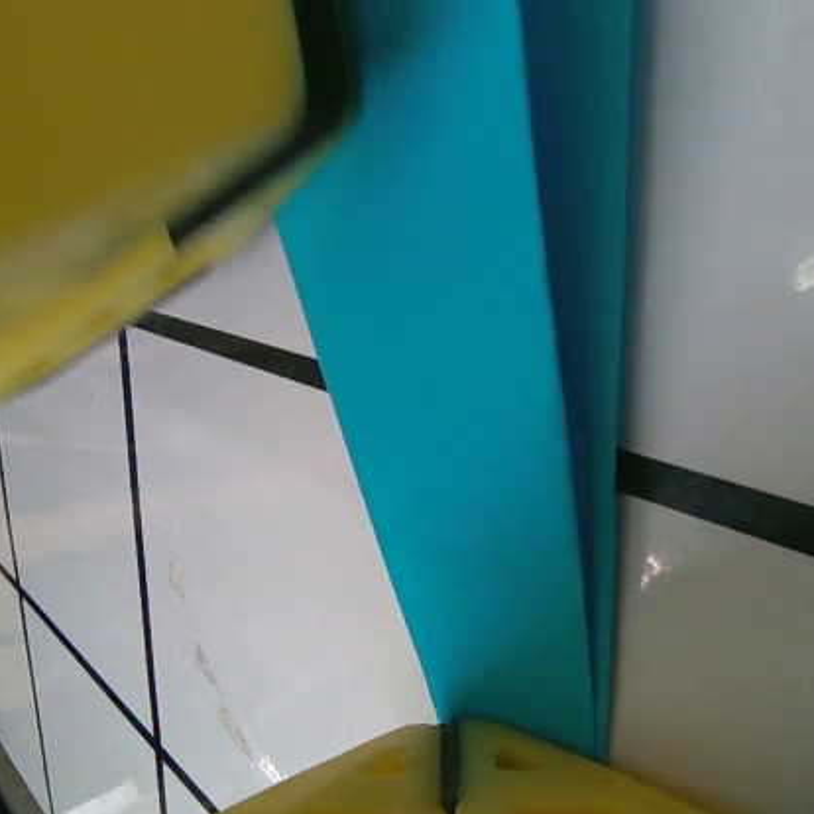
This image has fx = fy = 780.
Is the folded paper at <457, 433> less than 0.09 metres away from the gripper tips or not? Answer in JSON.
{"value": true}

